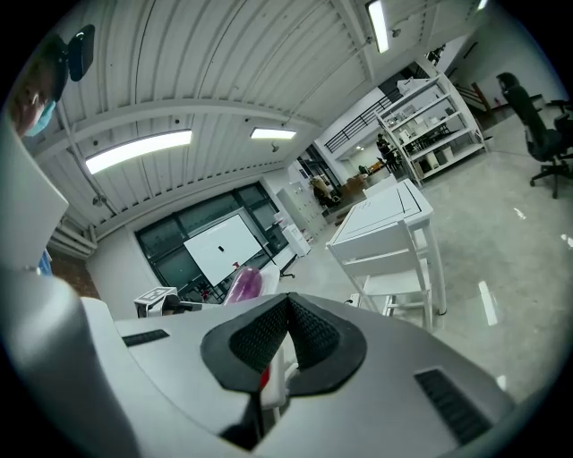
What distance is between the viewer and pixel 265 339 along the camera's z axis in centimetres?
6.9

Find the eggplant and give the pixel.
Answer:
(241, 284)
